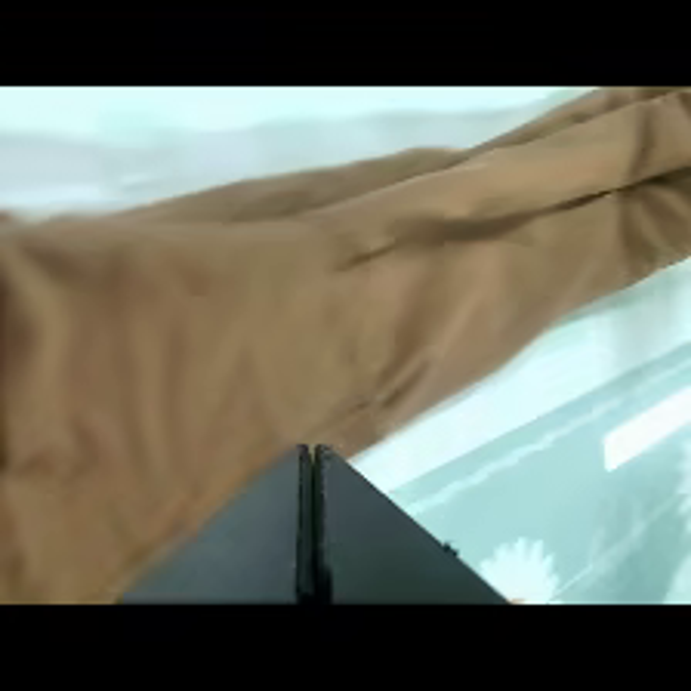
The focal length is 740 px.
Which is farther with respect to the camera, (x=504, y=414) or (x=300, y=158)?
(x=504, y=414)

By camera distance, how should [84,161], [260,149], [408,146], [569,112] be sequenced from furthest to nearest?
[569,112]
[408,146]
[260,149]
[84,161]

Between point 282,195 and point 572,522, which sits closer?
point 282,195

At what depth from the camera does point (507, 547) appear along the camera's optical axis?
1.600 ft

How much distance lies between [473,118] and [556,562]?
31.0 cm

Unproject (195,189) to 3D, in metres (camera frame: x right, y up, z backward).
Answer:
(-0.055, 0.074, -0.327)

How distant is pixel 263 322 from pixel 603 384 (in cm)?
33.0

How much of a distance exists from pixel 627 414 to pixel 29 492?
465 millimetres

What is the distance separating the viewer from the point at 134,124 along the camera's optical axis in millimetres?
306

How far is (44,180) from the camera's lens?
28.3cm

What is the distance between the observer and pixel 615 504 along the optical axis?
0.57 metres

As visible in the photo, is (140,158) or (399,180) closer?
(140,158)

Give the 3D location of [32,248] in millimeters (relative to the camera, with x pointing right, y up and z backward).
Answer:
(-107, 41, -274)

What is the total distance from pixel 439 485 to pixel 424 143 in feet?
0.66

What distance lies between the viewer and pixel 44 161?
283 mm

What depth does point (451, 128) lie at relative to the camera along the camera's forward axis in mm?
437

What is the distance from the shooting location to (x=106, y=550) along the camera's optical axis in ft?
0.98

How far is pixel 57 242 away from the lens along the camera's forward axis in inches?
11.00

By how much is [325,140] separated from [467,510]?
239 mm

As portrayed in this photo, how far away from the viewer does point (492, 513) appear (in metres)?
0.48

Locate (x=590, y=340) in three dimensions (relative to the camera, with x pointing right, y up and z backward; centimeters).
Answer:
(19.8, 1.2, -54.5)

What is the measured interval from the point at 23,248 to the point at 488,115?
0.999ft

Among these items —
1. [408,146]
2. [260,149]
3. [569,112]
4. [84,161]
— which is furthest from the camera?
[569,112]
